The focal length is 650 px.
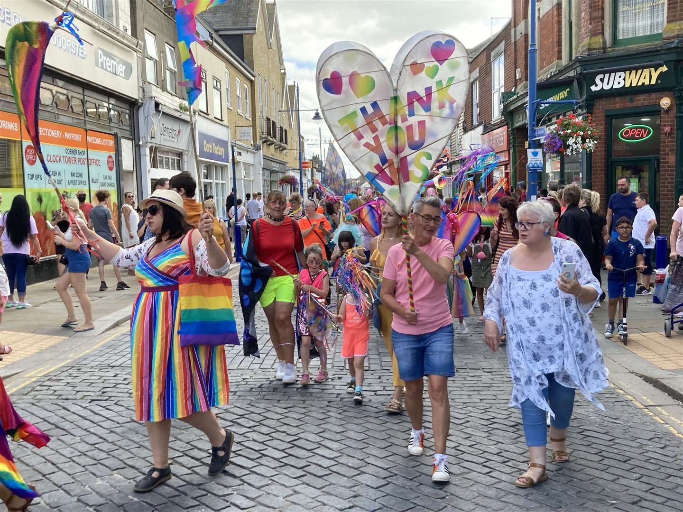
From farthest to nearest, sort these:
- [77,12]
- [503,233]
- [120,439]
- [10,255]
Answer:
[77,12] > [10,255] > [503,233] > [120,439]

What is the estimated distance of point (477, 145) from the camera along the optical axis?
10.4 meters

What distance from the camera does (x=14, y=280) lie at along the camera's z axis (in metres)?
10.7

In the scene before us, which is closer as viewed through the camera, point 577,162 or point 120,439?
point 120,439

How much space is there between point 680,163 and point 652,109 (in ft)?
4.68

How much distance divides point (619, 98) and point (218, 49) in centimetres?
1891

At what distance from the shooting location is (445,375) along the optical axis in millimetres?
4105

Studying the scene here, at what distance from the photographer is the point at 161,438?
12.9 ft

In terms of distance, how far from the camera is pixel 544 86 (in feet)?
57.3

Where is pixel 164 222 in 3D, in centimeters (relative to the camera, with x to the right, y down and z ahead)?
(-108, -21, 398)

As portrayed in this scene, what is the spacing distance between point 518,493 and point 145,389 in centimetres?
226

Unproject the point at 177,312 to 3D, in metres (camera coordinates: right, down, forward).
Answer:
(-0.98, 0.34, 3.89)

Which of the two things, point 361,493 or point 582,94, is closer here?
point 361,493

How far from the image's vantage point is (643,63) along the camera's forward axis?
1467 centimetres

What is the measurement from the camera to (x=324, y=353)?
6.37m

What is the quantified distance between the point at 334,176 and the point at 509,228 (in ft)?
23.0

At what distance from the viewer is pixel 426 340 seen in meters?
4.22

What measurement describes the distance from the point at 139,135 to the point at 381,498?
17828mm

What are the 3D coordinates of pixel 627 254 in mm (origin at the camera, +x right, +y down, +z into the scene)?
(3432, -14, 7812)

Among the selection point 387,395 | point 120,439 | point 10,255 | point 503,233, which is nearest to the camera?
point 120,439

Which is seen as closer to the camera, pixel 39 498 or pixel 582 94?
pixel 39 498

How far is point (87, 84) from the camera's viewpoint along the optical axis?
16016 millimetres

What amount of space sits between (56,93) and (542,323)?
1351 cm
